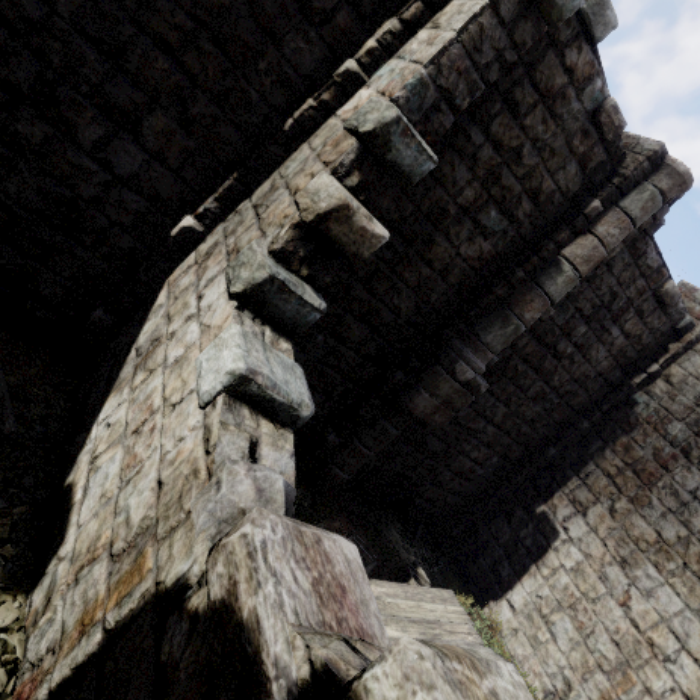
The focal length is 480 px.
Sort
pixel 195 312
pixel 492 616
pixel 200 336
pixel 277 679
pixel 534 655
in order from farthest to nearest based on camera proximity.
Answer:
1. pixel 492 616
2. pixel 534 655
3. pixel 195 312
4. pixel 200 336
5. pixel 277 679

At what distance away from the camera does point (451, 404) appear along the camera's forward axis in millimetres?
8419

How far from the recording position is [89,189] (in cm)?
566

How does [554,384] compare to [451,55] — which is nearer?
[451,55]

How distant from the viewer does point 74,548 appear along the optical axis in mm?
3932

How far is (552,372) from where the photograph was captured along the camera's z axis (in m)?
10.0

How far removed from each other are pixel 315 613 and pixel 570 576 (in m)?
9.42

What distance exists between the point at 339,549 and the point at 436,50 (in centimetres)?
468

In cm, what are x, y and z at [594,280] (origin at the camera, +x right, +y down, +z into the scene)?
(471, -136, 888)

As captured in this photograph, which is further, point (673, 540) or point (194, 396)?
point (673, 540)

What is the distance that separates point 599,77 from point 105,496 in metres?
8.01

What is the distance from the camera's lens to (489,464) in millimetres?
11185

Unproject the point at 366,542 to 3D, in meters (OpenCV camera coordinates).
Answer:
(0.34, 3.40, 9.07)

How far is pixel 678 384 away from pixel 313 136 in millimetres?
9552

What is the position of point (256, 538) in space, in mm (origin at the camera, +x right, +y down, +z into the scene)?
(-467, 948, 2610)

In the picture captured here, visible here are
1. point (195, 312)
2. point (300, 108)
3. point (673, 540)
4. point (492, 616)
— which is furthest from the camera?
point (492, 616)

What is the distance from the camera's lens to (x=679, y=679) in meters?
8.18

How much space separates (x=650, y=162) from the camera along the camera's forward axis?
7.35 meters

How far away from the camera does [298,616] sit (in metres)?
2.37

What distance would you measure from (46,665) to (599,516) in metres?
9.89

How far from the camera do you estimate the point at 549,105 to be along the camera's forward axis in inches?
260

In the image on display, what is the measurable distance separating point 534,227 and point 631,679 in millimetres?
7970
